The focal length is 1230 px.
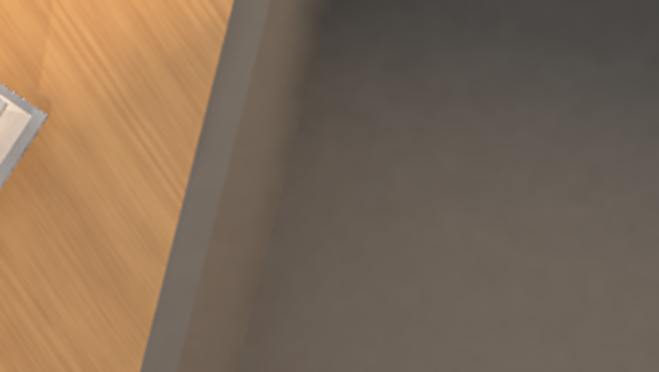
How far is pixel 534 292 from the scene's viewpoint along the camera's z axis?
0.613 ft

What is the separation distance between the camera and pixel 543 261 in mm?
187

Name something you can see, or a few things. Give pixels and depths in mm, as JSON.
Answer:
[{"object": "tray", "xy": [630, 258], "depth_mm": 185}]

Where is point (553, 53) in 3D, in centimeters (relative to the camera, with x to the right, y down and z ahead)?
(3.5, -2.0, 18.8)

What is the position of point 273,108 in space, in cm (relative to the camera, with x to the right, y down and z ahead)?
(-0.8, -1.1, 17.6)

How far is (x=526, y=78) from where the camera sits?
18.9 centimetres

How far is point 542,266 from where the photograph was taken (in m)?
0.187

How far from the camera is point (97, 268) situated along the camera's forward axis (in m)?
0.202

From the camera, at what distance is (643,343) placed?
184 millimetres

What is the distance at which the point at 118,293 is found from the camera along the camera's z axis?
0.201 meters

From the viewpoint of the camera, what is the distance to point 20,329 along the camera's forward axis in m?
0.204
